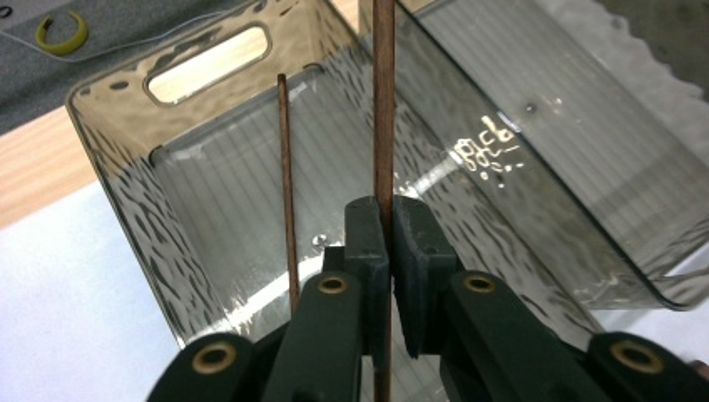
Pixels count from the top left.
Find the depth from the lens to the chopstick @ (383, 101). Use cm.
8.5 cm.
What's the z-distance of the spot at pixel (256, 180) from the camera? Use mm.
253 mm.
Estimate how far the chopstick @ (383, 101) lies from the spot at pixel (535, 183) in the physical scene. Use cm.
13.7 cm.
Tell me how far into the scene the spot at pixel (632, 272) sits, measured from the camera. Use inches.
6.3 in.
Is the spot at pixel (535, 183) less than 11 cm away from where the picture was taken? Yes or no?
No.
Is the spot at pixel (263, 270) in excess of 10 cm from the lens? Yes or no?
Yes.
